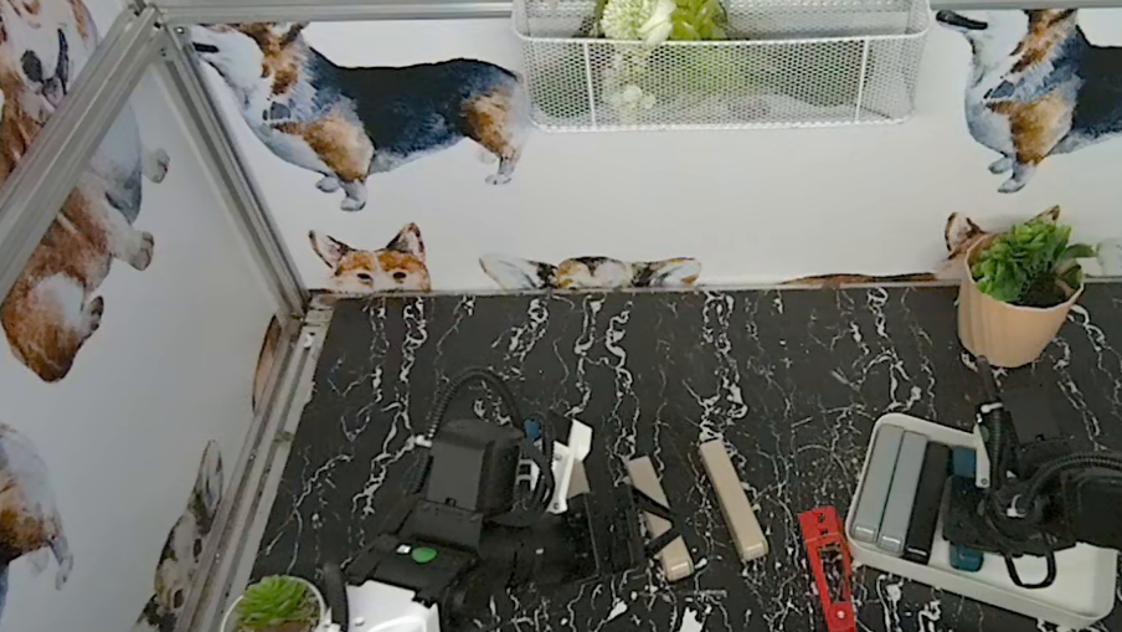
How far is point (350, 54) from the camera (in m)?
1.010
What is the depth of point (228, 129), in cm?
106.0
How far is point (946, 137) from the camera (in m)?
1.114
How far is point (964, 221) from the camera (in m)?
1.212
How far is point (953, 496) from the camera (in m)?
0.905
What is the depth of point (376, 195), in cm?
114.8
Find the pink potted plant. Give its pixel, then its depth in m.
(1022, 281), 1.068 m
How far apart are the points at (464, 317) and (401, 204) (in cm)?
16.3
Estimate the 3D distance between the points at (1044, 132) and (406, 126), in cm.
75.5
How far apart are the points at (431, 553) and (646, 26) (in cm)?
50.0
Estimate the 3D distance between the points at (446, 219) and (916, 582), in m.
0.726
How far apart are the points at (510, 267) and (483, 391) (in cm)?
20.7
